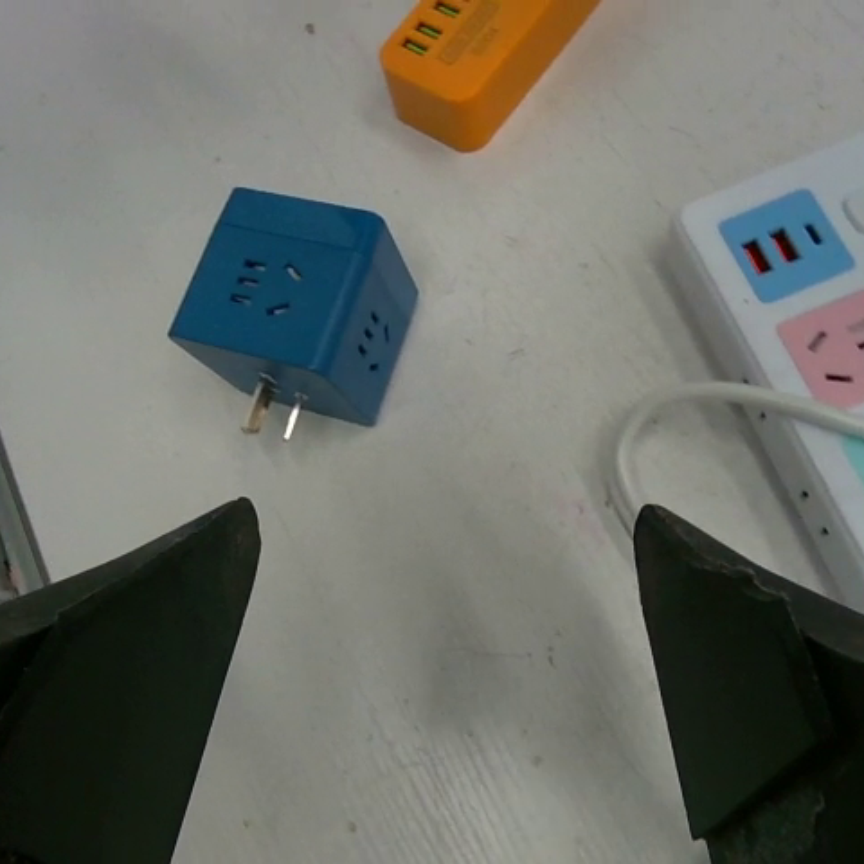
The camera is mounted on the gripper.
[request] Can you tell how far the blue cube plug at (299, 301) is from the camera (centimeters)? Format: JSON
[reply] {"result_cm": 22.6}
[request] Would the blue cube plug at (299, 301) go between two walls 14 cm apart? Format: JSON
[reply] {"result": true}
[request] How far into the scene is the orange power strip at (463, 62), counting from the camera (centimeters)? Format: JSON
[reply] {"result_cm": 27.8}
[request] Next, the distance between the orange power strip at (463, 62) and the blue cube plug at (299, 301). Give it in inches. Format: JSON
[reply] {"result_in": 5.1}
